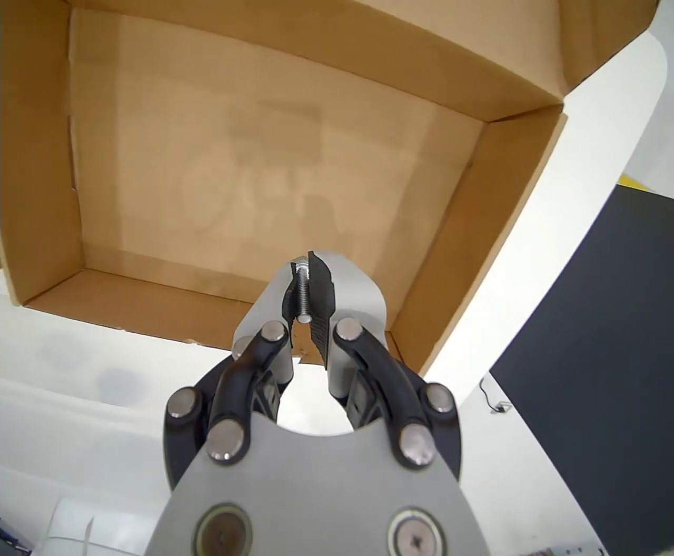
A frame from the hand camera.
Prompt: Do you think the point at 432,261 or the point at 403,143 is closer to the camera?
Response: The point at 403,143

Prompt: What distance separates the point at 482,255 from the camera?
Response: 0.164 m

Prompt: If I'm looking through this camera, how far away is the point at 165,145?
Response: 0.189 m

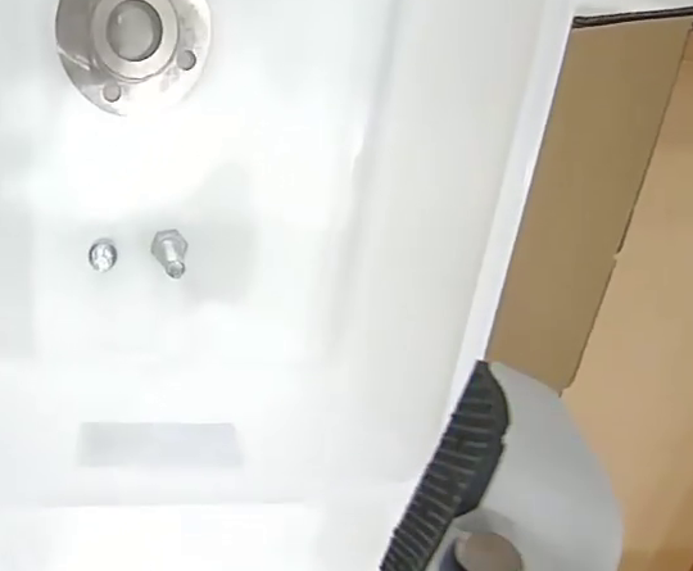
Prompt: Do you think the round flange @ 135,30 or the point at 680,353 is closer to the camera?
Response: The round flange @ 135,30

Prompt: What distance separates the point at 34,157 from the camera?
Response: 0.228 m

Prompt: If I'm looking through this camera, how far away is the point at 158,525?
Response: 0.301 m

